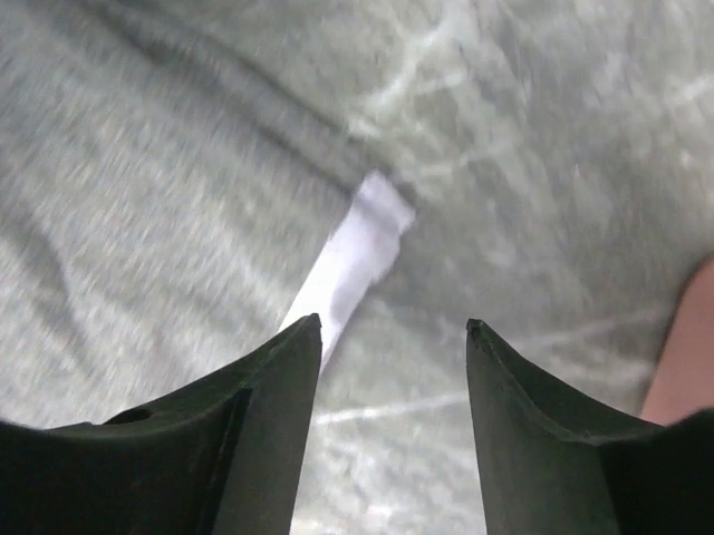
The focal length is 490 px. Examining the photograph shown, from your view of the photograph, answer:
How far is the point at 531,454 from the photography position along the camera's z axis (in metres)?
0.07

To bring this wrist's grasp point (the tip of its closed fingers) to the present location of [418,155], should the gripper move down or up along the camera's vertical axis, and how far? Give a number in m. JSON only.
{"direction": "up", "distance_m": 0.052}

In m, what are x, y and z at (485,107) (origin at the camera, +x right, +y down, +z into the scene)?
(0.038, -0.047, 0.137)

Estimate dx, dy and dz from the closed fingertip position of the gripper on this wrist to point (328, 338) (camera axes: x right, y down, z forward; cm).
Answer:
(-2.1, 0.9, 3.7)

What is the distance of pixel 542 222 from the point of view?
6.03 inches

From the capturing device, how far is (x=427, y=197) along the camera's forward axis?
154mm

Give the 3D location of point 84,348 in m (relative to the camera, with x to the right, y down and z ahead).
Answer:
(-0.104, 0.031, 0.198)

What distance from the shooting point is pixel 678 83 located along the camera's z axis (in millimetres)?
126

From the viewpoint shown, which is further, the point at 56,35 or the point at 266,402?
the point at 56,35

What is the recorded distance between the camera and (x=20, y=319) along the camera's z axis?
190mm

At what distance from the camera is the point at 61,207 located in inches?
6.78

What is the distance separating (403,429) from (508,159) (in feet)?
0.41

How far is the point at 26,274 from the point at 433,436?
169 millimetres

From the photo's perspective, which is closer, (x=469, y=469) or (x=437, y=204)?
(x=437, y=204)

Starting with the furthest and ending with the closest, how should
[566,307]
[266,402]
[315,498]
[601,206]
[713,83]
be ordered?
[315,498], [566,307], [601,206], [713,83], [266,402]

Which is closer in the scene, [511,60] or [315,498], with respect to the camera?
[511,60]

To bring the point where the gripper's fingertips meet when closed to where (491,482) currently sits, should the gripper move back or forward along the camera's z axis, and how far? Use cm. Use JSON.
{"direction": "back", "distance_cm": 4.9}

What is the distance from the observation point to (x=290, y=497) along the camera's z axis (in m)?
0.12

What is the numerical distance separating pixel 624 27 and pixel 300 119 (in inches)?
3.68

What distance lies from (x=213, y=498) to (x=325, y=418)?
5.60 inches

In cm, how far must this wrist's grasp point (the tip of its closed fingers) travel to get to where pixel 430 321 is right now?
3.5

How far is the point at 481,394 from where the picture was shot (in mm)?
113

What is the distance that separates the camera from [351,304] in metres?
0.18

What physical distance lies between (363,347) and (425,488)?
0.09 metres

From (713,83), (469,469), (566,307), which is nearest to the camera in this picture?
(713,83)

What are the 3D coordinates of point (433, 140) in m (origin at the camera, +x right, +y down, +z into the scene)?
(0.023, -0.038, 0.144)

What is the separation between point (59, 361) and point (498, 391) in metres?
0.18
